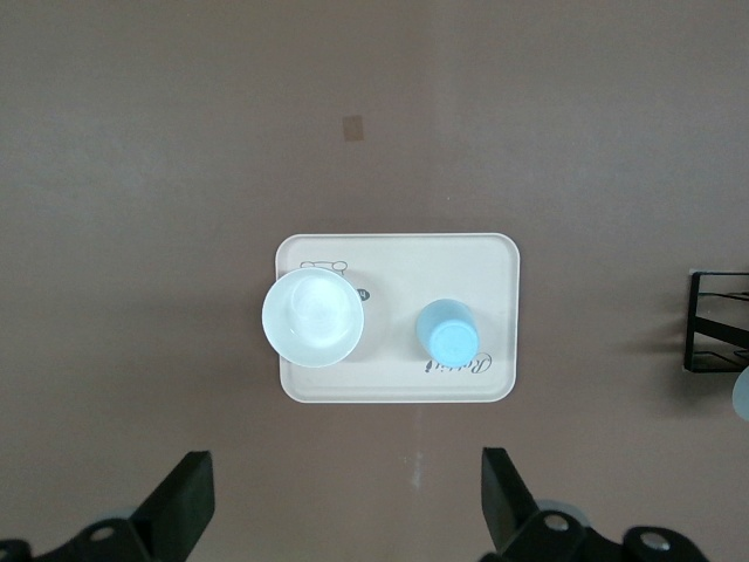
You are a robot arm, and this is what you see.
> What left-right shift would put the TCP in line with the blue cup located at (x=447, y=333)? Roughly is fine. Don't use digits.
three inches right
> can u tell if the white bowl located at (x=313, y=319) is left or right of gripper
left
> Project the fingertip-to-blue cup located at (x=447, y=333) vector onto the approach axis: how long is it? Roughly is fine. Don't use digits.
thirteen inches
